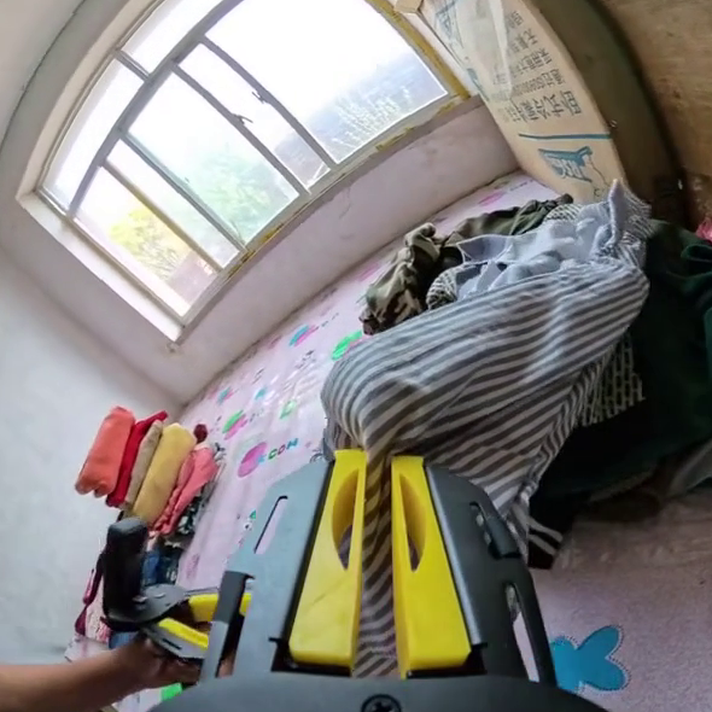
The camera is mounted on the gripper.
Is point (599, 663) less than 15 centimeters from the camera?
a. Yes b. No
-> b. No
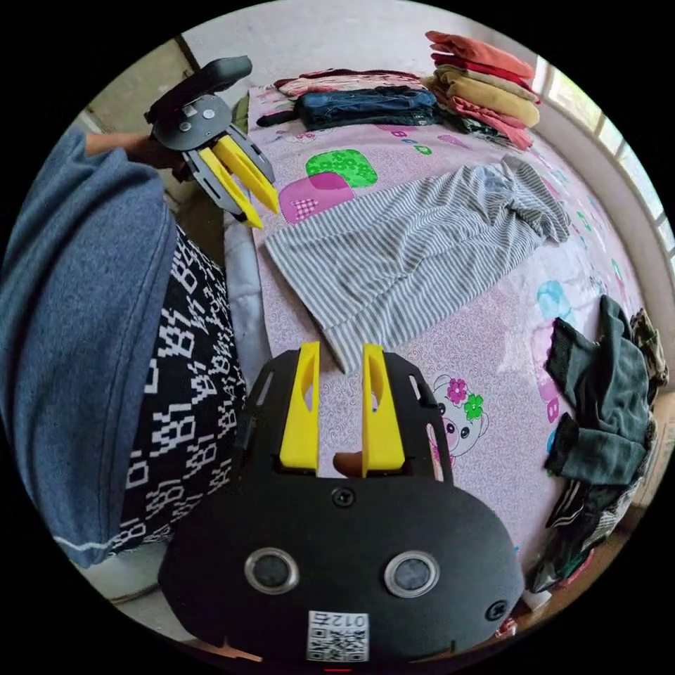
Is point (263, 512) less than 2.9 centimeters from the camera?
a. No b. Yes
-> a. No
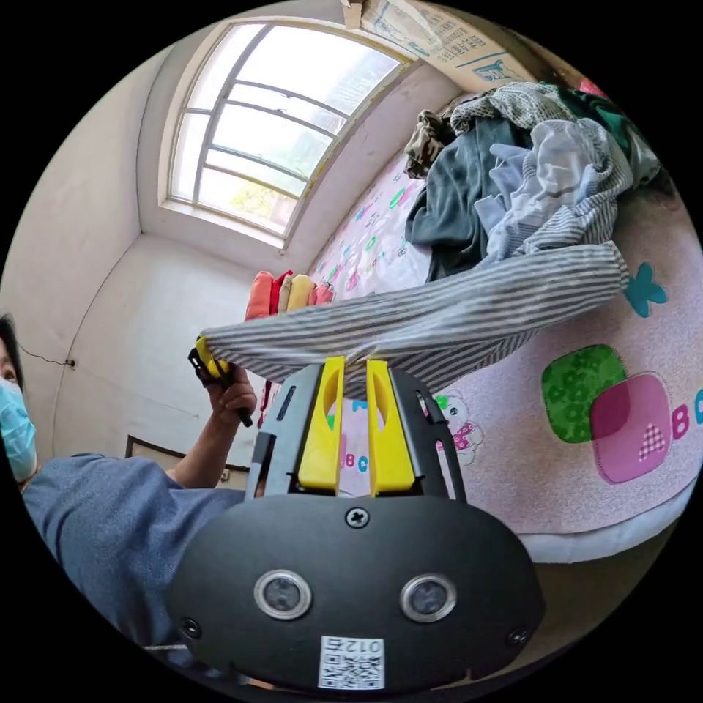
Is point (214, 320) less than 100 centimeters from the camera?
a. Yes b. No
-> b. No
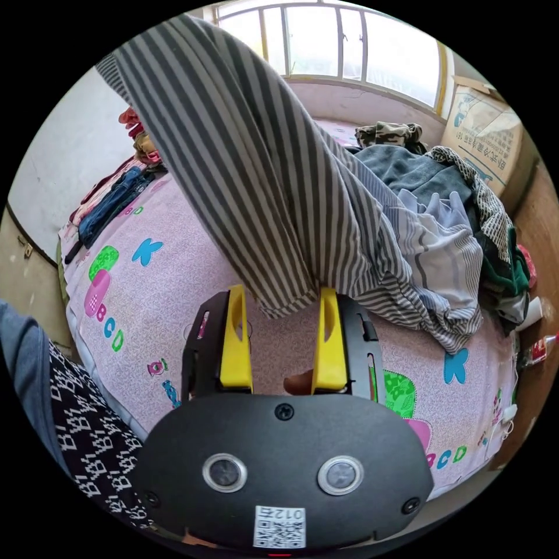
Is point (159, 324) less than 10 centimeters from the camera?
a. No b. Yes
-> a. No
